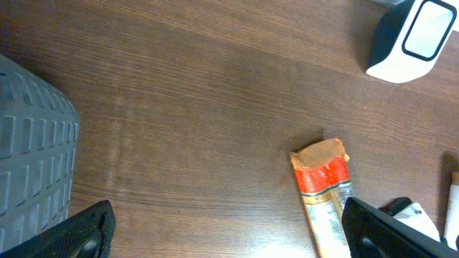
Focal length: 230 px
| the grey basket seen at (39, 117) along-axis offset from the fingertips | 0.10 metres |
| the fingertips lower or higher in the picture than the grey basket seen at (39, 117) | Lower |
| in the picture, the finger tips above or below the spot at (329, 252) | Above |
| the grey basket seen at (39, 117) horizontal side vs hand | Left |
